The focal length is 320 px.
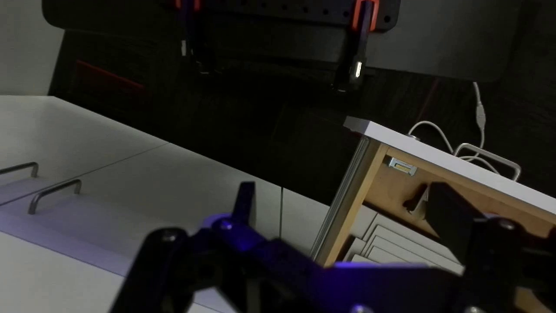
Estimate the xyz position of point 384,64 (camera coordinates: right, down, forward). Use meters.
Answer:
(0.132, -0.119, 0.408)

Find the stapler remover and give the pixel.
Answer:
(418, 204)

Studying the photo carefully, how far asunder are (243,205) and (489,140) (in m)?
1.411

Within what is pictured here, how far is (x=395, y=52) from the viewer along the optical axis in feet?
1.341

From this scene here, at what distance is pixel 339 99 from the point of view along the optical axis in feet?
3.980

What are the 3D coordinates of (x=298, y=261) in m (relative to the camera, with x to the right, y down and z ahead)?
(0.005, 0.029, 0.089)

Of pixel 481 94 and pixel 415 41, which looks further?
pixel 481 94

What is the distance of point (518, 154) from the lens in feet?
4.169

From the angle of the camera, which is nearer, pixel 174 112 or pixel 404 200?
pixel 404 200

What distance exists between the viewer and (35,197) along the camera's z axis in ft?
1.605

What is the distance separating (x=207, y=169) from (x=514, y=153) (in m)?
1.191

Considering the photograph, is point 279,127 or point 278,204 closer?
point 278,204

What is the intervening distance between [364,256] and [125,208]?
0.438 meters

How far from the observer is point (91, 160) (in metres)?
0.742

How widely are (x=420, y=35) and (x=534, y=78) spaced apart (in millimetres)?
1148

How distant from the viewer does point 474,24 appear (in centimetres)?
40.5

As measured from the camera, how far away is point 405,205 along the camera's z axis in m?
0.519

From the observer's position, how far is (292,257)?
3.59 inches
